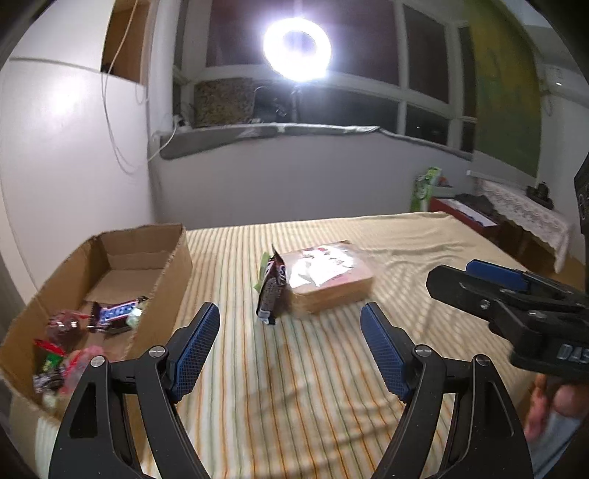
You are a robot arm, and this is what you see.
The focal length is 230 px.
1. Where along the depth axis is the point at (351, 193), counting from the camera in centimetres? A rough figure will do.
About 86 centimetres.
2. From the camera's viewpoint, is the point at (282, 319) closer in than the point at (374, 237)? (Y/N)
Y.
3. In this picture, how far from the camera is the point at (371, 227) in centimetres? A rough figure will do.
About 40 centimetres.
4. What depth does the camera see the point at (354, 230) at in centimetres? A rough figure will do.
About 39 centimetres.
5. The point at (433, 201) is how far from the camera in centimetres? A rough figure will do.
About 82 centimetres.
6. What depth does the camera see the point at (337, 434) at in centimetres? A rough figure will do.
About 11 centimetres.
